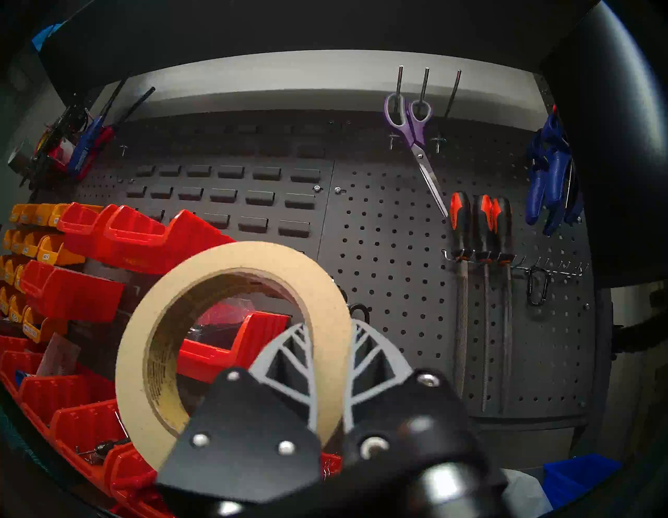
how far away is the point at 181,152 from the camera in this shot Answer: 49.7 cm, roughly.
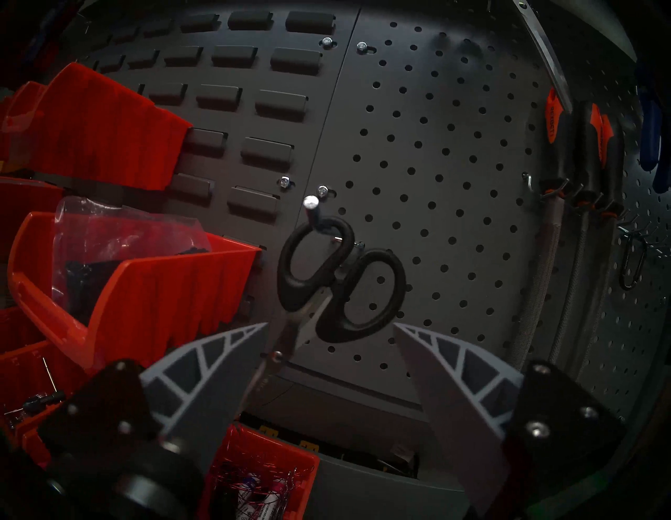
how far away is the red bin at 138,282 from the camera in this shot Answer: 10.6 cm, roughly.
